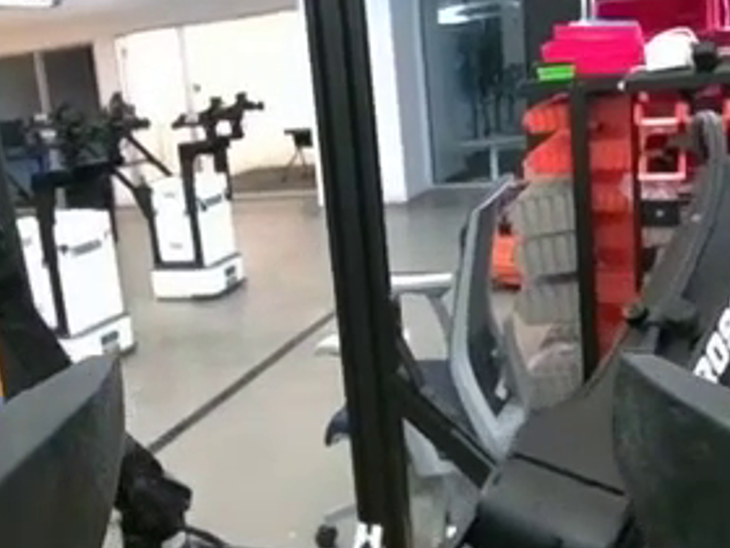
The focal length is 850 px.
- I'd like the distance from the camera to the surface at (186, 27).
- 505 centimeters
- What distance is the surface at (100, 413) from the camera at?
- 9 centimeters
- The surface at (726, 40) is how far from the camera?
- 220 centimeters
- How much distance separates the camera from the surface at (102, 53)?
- 499 centimeters
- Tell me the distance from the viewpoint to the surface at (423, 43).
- 521 centimeters
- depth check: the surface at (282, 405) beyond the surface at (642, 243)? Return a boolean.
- True
